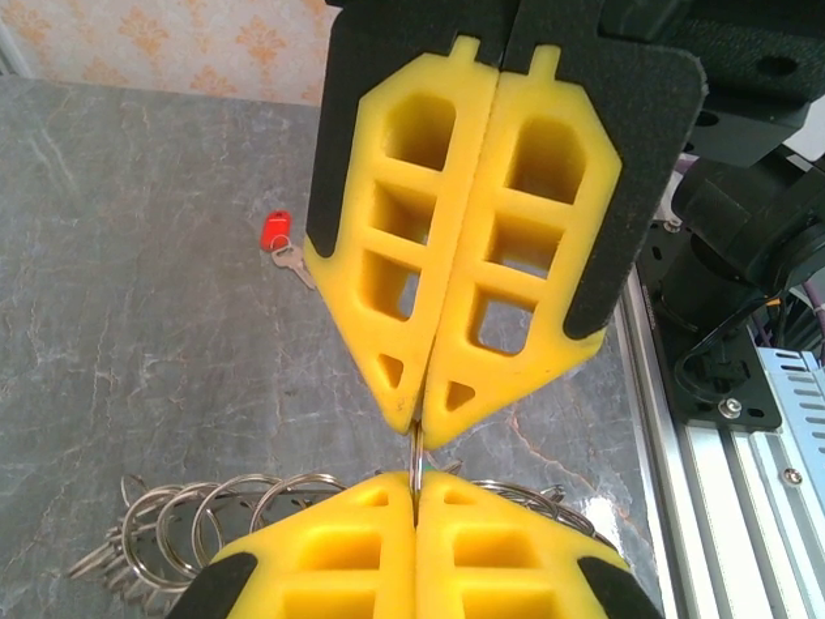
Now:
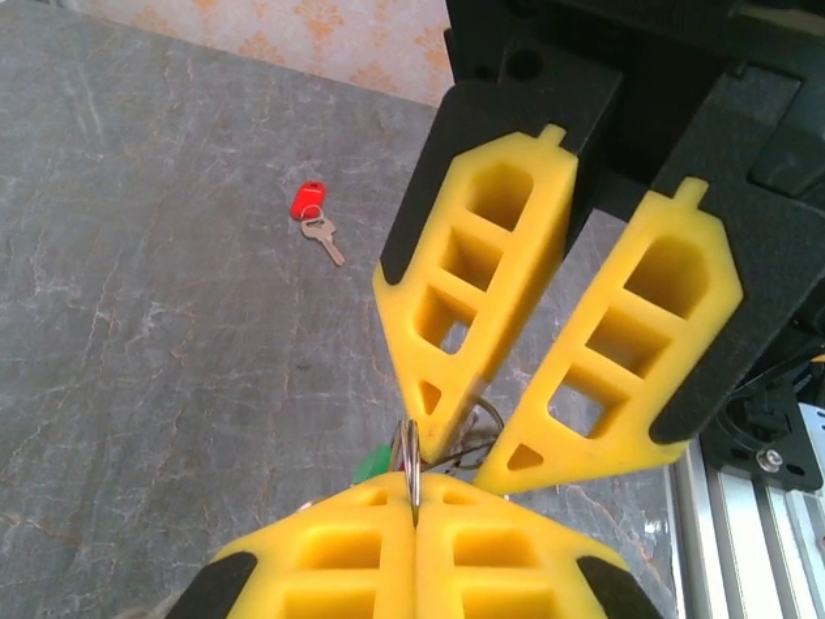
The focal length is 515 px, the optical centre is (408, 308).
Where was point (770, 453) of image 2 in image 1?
[730, 402]
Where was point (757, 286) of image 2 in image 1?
moved
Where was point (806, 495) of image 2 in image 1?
[767, 434]
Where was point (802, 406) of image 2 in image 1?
[759, 351]
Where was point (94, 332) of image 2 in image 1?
[97, 391]
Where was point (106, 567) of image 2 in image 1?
[142, 602]
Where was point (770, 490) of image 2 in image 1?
[735, 434]
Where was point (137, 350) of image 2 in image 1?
[138, 402]
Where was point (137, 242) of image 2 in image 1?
[122, 299]
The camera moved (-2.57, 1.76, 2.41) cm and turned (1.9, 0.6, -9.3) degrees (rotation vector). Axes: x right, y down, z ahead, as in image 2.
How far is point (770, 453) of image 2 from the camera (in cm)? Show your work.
Match in image 1: (730, 402)
Lens distortion: small
Corrected for the turn = (730, 402) rotated by (-1.9, -0.6, 9.3) degrees = (704, 470)
Shift in x = 704 - 770 = -66 px
Pixels from centre = 704 - 408 = 296 px
Depth = (focal length · move right - pixels from centre · move ahead) / shift = (515 · (-2.57) - 296 · 2.41) / (-66) = (-1323.55 - 713.36) / (-66) = -2036.91 / (-66) = 30.9 cm
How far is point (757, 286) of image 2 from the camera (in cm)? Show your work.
Match in image 1: it moved, so can't triangulate
Estimated depth ≈ 7.4 cm
